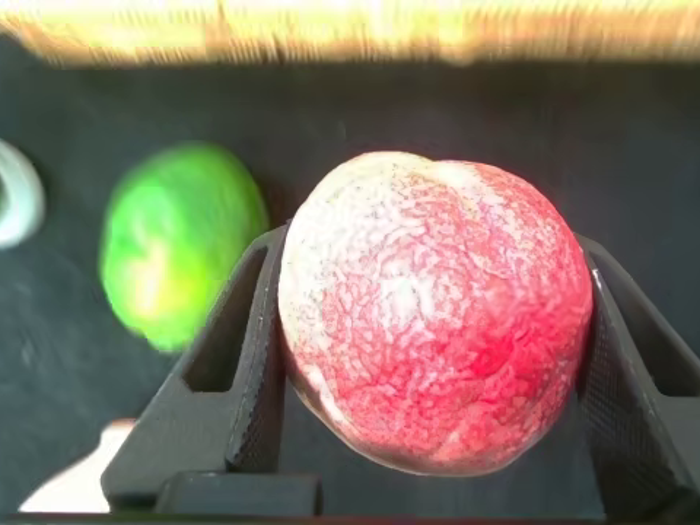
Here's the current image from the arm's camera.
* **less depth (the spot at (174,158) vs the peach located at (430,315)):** peach located at (430,315)
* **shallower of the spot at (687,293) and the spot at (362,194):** spot at (362,194)
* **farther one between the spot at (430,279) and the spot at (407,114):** spot at (407,114)
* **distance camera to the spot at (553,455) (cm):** 22.4
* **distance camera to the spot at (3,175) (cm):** 23.0
